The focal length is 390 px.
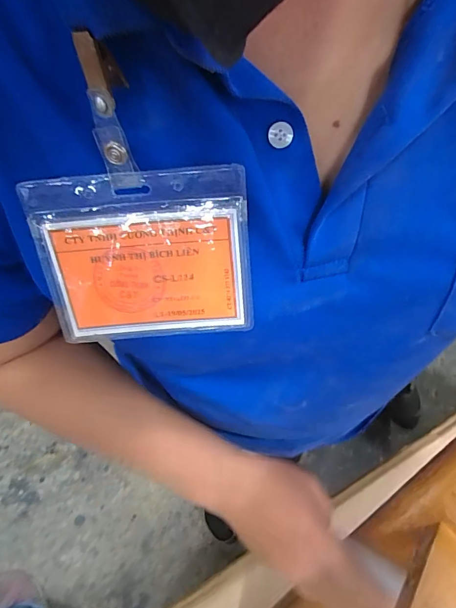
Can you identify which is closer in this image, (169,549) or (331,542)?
(331,542)

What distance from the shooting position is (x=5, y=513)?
1.187 meters

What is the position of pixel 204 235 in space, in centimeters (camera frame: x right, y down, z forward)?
(-1.1, -3.2, 18.6)

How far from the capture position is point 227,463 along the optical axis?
31.2 cm

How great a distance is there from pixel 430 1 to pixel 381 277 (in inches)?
4.65

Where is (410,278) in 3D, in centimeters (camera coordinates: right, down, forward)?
(9.7, -1.3, 20.8)

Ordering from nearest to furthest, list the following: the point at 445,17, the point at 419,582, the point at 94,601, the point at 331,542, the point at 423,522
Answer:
1. the point at 445,17
2. the point at 419,582
3. the point at 423,522
4. the point at 331,542
5. the point at 94,601

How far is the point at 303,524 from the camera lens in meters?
0.292

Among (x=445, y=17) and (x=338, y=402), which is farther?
(x=338, y=402)

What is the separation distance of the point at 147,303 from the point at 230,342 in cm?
5.4

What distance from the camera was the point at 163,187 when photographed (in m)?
0.174

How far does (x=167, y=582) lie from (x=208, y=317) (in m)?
1.160

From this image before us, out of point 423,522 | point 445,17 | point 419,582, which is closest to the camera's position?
point 445,17

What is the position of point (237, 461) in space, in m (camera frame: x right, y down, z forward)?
(0.007, 0.126, 0.313)

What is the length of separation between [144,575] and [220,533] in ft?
0.779

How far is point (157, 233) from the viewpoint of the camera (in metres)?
0.186

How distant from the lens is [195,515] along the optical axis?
1.163m

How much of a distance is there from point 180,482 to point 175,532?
3.237ft

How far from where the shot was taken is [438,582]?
0.219 m

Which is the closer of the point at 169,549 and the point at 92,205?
the point at 92,205

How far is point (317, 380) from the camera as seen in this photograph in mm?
286

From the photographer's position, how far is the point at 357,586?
0.284 meters

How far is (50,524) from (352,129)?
4.451 ft
